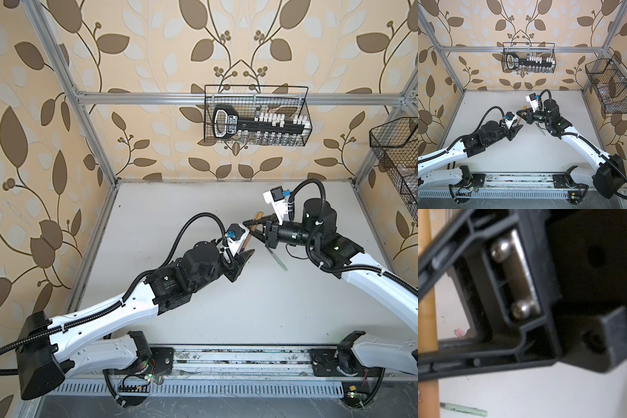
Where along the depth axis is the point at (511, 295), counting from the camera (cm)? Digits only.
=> 8.1
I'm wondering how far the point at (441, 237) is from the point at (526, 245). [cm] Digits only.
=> 2.8
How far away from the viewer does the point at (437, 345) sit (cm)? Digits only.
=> 7.9
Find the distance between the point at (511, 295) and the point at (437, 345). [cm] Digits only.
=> 3.5
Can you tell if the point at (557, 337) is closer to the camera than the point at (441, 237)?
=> No.
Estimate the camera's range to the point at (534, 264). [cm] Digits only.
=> 7.7
